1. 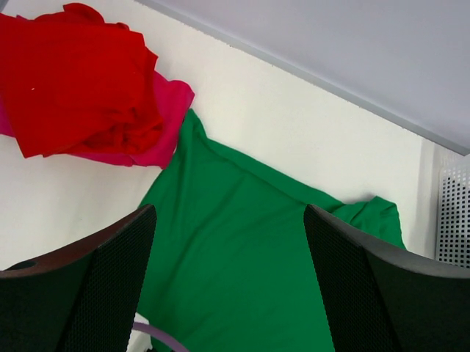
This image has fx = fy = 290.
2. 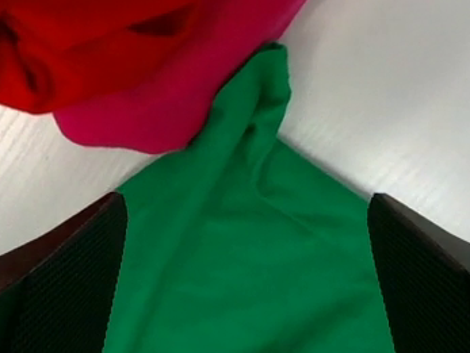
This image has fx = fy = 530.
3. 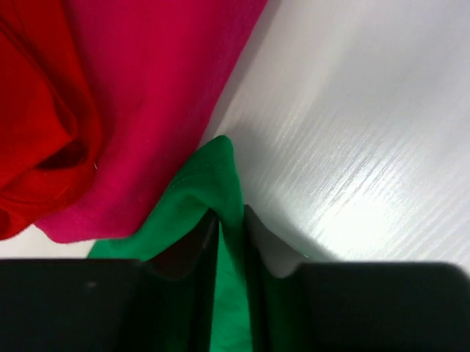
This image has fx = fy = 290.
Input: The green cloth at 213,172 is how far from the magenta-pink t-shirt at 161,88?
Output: The distance of the magenta-pink t-shirt at 161,88 from the green cloth at 213,172 is about 0.049 meters.
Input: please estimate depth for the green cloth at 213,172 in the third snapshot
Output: The green cloth at 213,172 in the third snapshot appears at a camera distance of 0.145 meters.
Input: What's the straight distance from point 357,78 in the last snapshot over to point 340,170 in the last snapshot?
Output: A string stretched from point 357,78 in the last snapshot to point 340,170 in the last snapshot would measure 0.048 meters.
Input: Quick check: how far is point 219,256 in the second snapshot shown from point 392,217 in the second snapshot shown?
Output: Taking depth into account, point 219,256 in the second snapshot shown and point 392,217 in the second snapshot shown are 0.146 meters apart.
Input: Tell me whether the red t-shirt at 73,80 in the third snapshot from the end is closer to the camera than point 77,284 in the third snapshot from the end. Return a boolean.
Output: False
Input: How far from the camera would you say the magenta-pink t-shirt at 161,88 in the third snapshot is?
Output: The distance between the lens and the magenta-pink t-shirt at 161,88 in the third snapshot is 0.114 meters.
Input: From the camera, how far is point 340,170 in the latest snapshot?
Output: The z-distance from the camera to point 340,170 in the latest snapshot is 0.156 meters.
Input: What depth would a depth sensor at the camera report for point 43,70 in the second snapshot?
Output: The distance from the camera to point 43,70 in the second snapshot is 0.181 meters.
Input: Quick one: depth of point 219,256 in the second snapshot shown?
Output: The picture puts point 219,256 in the second snapshot shown at a depth of 0.268 meters.
